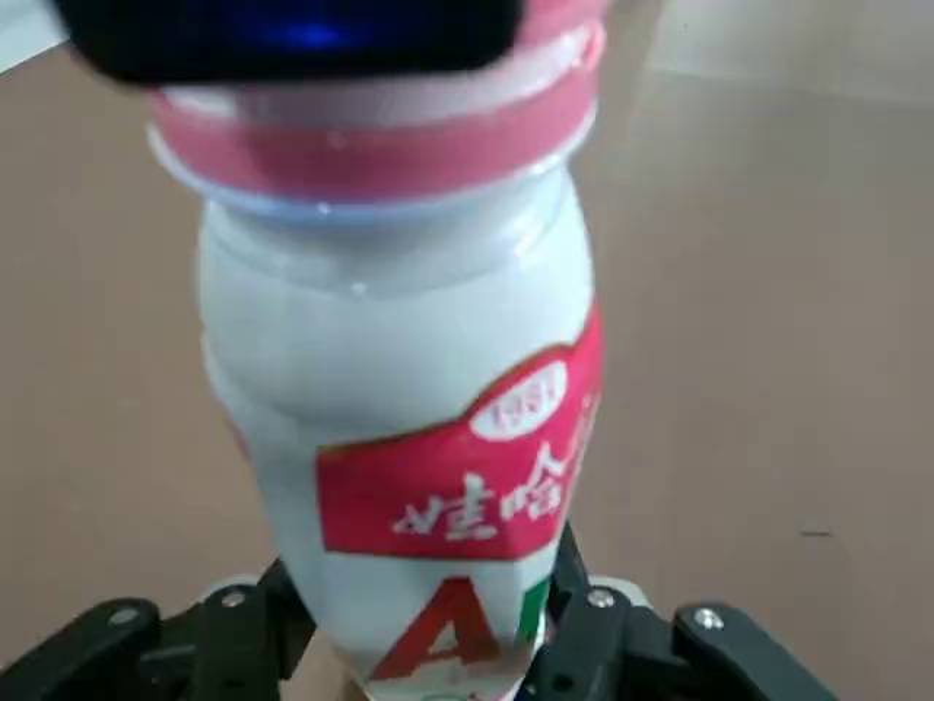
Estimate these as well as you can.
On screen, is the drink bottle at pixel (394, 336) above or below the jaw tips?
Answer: Above.
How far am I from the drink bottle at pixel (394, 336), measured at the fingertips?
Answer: Approx. 115 mm.
